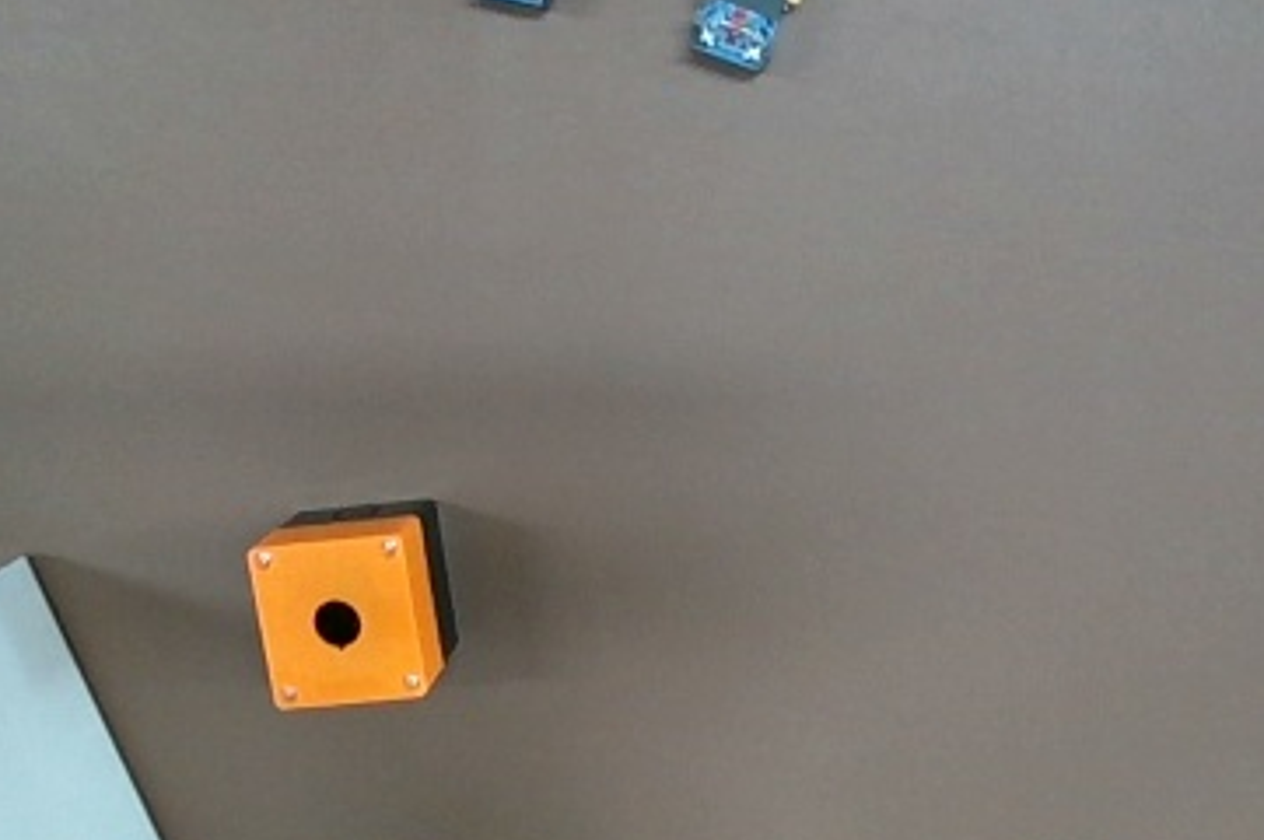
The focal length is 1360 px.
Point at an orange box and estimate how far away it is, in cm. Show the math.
Pixel: (348, 586)
Endpoints: (259, 618), (450, 594)
Apparent size = √((450 − 259)² + (618 − 594)²) = 193 px
True size ≈ 8.7 cm
Distance from the camera = focal length × true size ÷ apparent size = 1360 × 8.7 ÷ 193 = 61.3 cm
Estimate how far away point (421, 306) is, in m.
0.652
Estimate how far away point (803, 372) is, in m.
0.650
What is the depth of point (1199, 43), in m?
0.613
